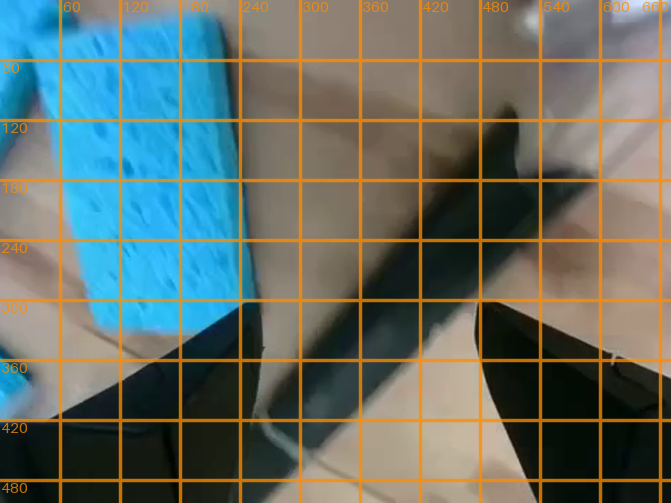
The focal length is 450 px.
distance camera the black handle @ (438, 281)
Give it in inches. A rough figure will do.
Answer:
About 6 in.
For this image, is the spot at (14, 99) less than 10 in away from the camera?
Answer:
Yes.
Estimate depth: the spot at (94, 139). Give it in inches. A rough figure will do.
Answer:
About 6 in.
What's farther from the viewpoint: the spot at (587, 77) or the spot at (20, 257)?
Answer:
The spot at (20, 257).
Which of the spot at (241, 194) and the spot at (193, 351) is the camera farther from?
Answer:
The spot at (241, 194).
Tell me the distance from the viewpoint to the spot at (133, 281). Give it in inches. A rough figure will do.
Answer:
About 6 in.
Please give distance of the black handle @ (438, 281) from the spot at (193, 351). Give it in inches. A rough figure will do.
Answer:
About 4 in.
